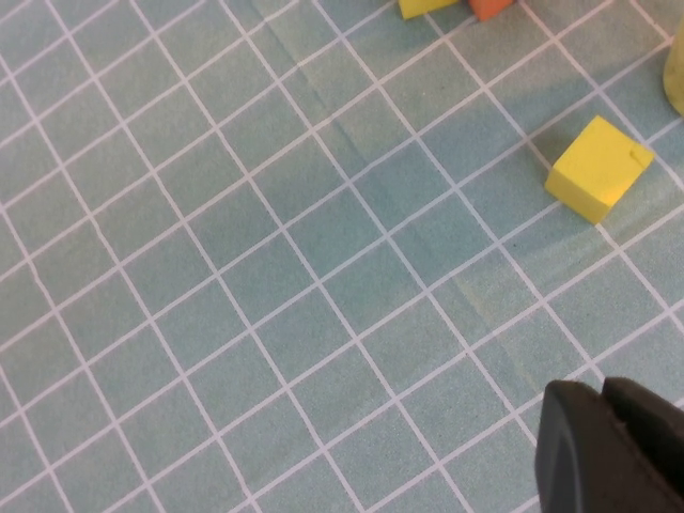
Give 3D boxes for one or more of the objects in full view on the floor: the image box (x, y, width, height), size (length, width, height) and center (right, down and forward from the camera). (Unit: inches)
1. yellow cube: [545, 116, 109, 108], [1.5, 1.3, 1.4], [5.1, -1.6, 13.2] in

